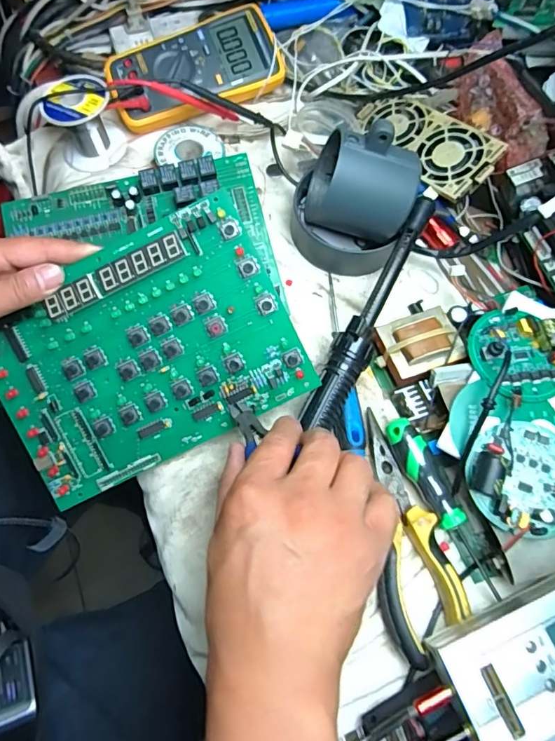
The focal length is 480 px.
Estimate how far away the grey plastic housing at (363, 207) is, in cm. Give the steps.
Opposite edges: (390, 123), (319, 269)
Real size parallel to the image plane: about 14.0 cm
Apparent size = sqrt((390 - 319)^2 + (269 - 123)^2) = 162 px
Depth = focal length * real size / apparent size = 480 * 14.0 / 162 = 41.5 cm
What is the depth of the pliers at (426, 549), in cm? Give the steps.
Opposite edges: (368, 409), (454, 624)
Real size parallel to the image plane: about 15.8 cm
Apparent size = sqrt((454 - 368)^2 + (624 - 409)^2) = 232 px
Depth = focal length * real size / apparent size = 480 * 15.8 / 232 = 32.7 cm
